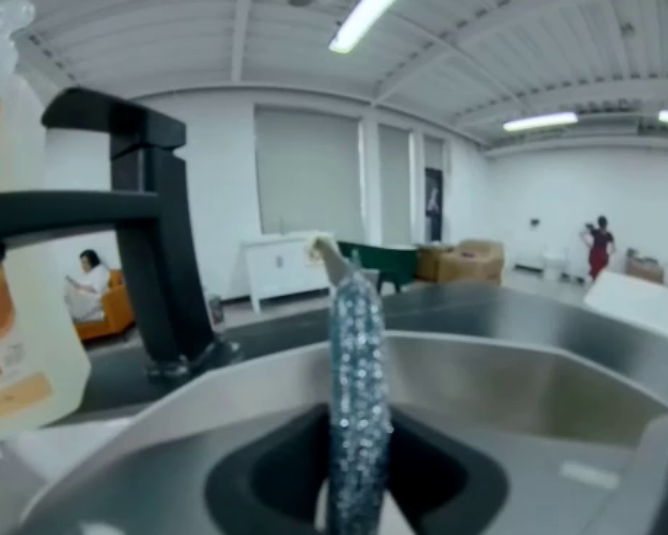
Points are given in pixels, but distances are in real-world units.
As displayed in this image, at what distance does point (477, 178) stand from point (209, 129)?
15.828ft

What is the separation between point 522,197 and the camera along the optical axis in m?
3.521

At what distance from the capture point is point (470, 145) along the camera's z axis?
3.848m

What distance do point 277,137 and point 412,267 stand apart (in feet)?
8.423

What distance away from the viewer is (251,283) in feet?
7.588

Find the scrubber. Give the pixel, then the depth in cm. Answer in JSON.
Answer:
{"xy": [356, 403], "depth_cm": 7.0}

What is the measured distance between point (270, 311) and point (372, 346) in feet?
7.825

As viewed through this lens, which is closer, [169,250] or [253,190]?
[169,250]

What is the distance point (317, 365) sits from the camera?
13.5 centimetres

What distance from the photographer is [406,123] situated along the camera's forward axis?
3284 mm

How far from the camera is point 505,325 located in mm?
167

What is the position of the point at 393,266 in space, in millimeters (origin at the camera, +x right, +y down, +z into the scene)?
(797, -28, 2903)

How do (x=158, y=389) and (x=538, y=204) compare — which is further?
(x=538, y=204)

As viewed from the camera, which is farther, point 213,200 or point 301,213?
point 301,213

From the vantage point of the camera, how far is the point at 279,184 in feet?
9.153

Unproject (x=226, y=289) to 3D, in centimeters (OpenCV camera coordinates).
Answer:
(-131.0, 24.4, 254.8)

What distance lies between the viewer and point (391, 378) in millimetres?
132

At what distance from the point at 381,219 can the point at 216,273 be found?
2.479 m
